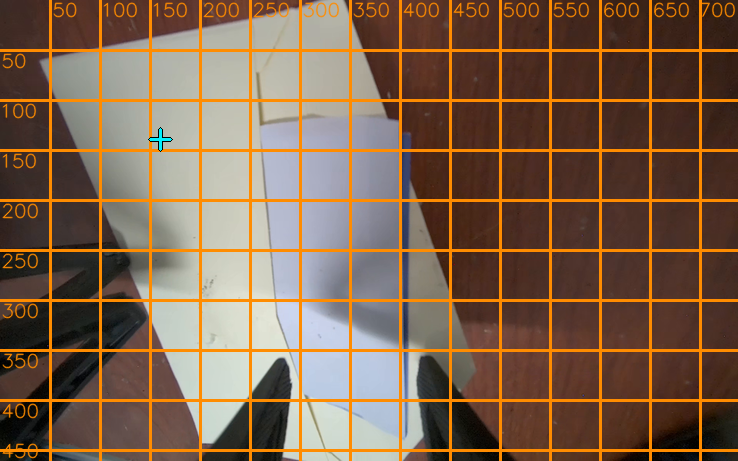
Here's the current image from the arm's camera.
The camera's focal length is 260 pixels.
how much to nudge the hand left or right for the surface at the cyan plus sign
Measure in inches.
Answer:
3.0 in left
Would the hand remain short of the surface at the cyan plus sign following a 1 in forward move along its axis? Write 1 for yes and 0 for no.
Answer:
1
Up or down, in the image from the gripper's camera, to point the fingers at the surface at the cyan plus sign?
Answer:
up
